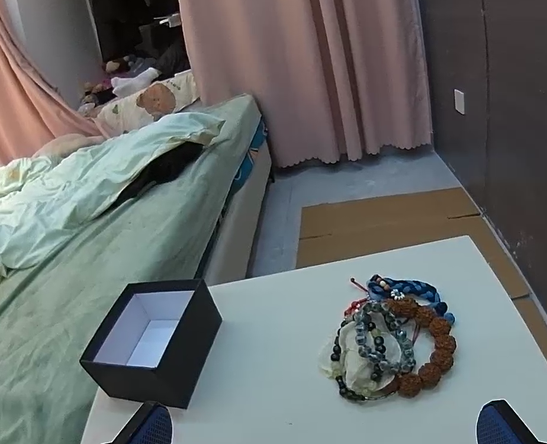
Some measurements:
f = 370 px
Along the camera's viewing axis, point [281, 250] is 50.7 inches out.
The camera is separated from point [422, 286] by 12.8 inches.
For point [400, 360] versus point [95, 95], closer to the camera is point [400, 360].
The camera is separated from point [32, 300] by 22.6 inches.
